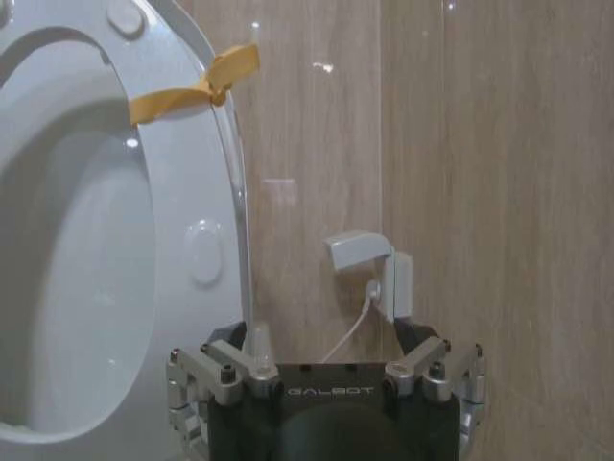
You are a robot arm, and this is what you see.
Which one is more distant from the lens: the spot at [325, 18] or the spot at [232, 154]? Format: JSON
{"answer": "spot at [325, 18]"}
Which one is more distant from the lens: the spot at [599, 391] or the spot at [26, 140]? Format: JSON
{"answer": "spot at [26, 140]"}
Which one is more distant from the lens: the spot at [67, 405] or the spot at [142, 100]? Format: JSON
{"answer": "spot at [67, 405]"}
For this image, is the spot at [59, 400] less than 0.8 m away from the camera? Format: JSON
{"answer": true}
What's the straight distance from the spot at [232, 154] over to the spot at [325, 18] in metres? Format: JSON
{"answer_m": 0.534}
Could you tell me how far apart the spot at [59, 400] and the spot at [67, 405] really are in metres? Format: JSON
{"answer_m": 0.009}
